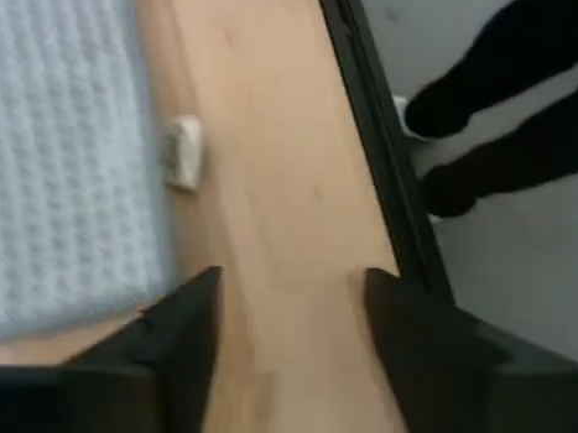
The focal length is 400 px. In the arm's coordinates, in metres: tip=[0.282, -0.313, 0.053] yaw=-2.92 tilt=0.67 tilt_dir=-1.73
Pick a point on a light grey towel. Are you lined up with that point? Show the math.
Light grey towel: pixel (14, 222)
Spot straight below the gripper: (257, 294)
Gap right in the image ≈ -0.083 m
Gap up in the image ≈ 0.023 m
Image right, in the arm's axes = (cos(yaw), sin(yaw)) = (cos(-2.92), sin(-2.92)) = (-0.976, -0.220)
Image up, in the arm's axes = (-sin(yaw), cos(yaw)) = (0.220, -0.976)
Move = gap right * image right + gap up * image up = -0.083 * (-0.976, -0.220) + 0.023 * (0.220, -0.976) = (0.086, -0.004) m
Goal = tip + move = (0.282, -0.313) + (0.086, -0.004) = (0.368, -0.317) m
Distance to move = sqrt(0.086^2 + (-0.004)^2) = 0.086 m
Lined up (within 0.02 m)? 0.086 >= 0.02, so no
